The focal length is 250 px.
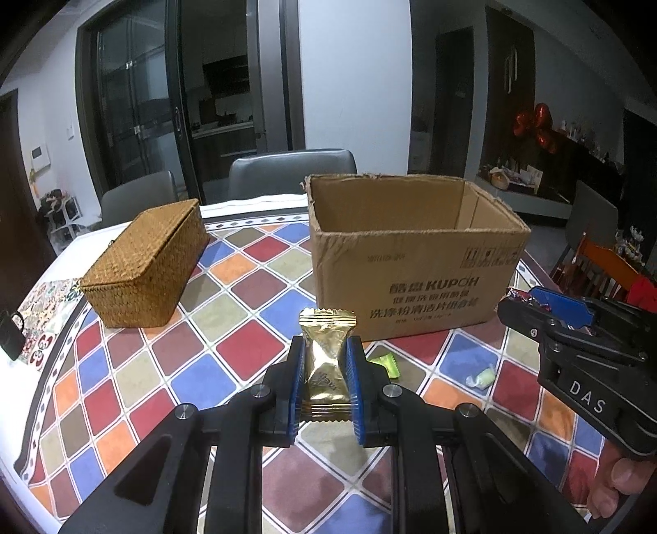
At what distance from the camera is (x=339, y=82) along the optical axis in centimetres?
100.0

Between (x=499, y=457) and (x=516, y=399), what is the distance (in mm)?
251

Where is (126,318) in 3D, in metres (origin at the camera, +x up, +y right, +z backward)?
(-0.059, -0.300, -0.291)

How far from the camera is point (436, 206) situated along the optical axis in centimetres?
32.9

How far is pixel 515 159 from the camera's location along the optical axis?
1841 mm

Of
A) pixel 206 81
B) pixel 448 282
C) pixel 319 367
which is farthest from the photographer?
pixel 206 81

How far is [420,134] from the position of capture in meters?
2.86

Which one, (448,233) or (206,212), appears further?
(206,212)

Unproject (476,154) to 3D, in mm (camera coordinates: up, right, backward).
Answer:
(1272, 1533, -2004)

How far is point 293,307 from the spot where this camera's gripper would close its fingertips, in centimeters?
21.1

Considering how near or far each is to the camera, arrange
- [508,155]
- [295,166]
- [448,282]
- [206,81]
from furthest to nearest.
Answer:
[206,81], [508,155], [295,166], [448,282]

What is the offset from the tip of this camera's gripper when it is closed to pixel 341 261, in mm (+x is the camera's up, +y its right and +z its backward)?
(49, 13, -72)

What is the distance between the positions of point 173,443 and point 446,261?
23.1 centimetres

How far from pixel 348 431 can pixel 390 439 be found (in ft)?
0.56

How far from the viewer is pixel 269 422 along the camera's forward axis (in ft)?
0.22

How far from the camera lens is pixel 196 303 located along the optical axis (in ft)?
1.14

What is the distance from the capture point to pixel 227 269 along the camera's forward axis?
0.41 m

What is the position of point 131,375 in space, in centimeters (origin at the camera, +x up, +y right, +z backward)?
(-12.8, -25.7, -24.4)

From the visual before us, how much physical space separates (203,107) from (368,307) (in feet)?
12.83

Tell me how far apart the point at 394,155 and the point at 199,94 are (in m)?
3.13

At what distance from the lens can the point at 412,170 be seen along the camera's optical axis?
10.522 ft

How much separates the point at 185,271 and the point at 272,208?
289 mm

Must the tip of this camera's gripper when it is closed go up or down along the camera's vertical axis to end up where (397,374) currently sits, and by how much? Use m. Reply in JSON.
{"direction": "down", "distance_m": 0.064}

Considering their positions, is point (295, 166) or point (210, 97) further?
point (210, 97)

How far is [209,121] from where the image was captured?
2.82 meters

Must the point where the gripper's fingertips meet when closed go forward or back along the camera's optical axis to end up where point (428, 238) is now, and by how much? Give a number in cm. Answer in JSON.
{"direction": "forward", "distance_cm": 6.3}

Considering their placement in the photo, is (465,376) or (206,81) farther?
(206,81)
